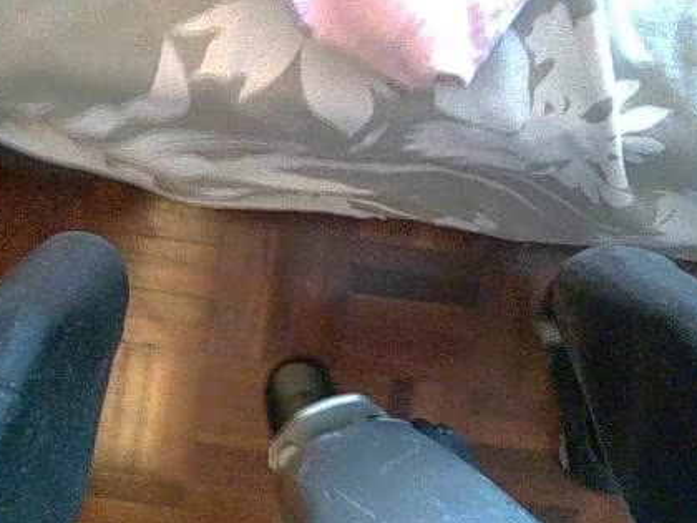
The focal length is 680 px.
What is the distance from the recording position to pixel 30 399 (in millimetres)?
62

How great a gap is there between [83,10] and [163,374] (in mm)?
467

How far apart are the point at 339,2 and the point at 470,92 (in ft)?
0.215

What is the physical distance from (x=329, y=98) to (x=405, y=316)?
0.436 m

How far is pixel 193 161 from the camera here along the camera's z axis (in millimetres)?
301

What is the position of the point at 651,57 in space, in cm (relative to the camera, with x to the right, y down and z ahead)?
(9.9, -6.8, 22.4)

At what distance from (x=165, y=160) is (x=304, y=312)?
35.3 centimetres

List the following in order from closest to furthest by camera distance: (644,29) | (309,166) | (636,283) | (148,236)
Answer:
(636,283) → (644,29) → (309,166) → (148,236)

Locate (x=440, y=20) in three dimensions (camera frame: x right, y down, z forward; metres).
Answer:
(0.025, -0.067, 0.184)

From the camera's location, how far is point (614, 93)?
23.1 cm

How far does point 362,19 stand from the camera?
18.4cm

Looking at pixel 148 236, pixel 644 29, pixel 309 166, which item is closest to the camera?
pixel 644 29

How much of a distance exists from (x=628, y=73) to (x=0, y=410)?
0.732 ft

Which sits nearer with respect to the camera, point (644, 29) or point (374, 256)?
point (644, 29)

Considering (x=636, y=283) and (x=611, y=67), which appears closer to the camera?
(x=636, y=283)

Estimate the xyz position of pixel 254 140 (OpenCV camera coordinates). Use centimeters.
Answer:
(-3.9, -4.9, 26.6)

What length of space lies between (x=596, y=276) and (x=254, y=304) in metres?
0.550

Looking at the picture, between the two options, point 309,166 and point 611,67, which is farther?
point 309,166

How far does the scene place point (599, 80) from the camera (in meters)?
0.227

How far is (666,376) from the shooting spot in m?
0.080

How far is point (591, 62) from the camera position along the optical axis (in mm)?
223

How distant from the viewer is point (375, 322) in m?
0.645

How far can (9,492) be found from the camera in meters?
0.059
